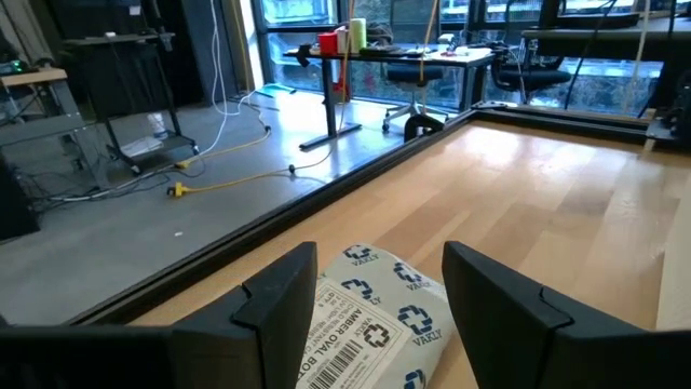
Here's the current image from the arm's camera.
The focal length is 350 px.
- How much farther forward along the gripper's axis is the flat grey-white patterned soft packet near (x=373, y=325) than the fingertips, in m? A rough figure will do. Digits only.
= 0.10
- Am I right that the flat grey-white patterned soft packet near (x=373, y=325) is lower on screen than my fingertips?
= yes
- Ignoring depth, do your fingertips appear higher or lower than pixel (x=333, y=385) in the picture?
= higher
